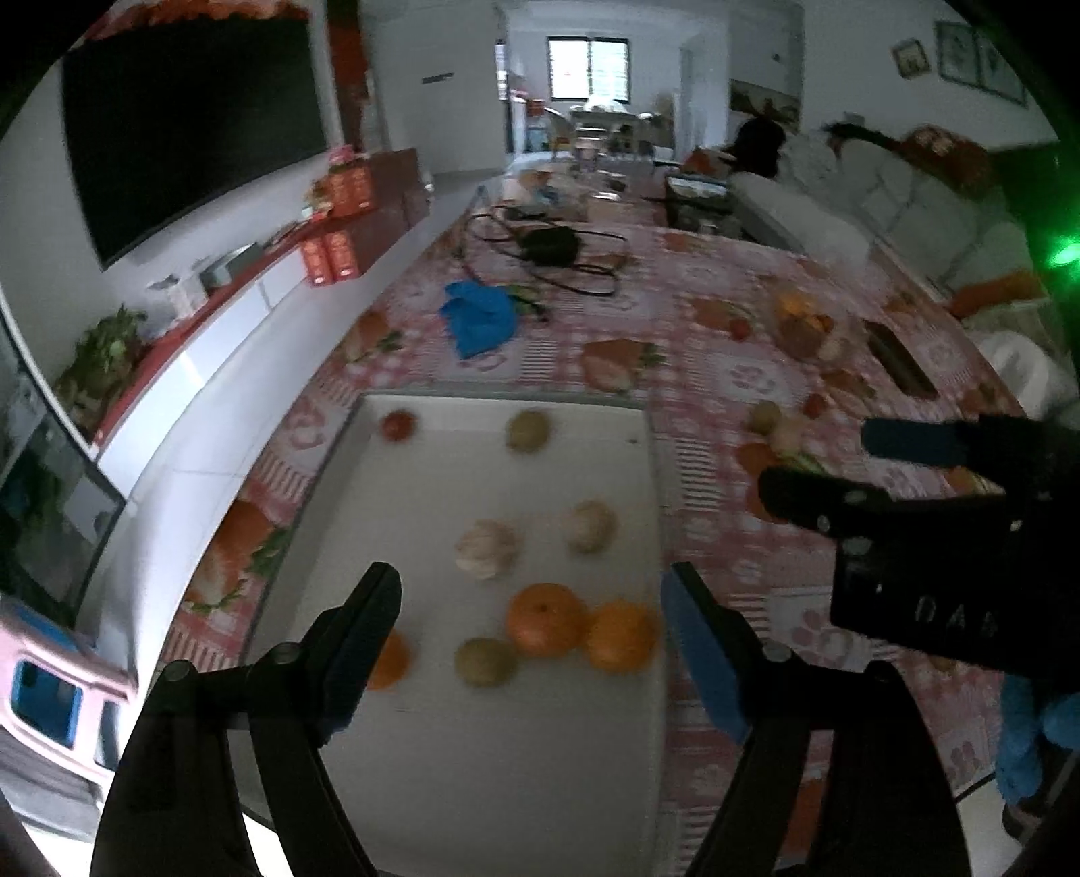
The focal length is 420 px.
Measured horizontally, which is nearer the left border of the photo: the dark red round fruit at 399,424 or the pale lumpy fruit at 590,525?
The dark red round fruit.
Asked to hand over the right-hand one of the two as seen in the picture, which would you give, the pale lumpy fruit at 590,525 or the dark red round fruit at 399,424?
The pale lumpy fruit.
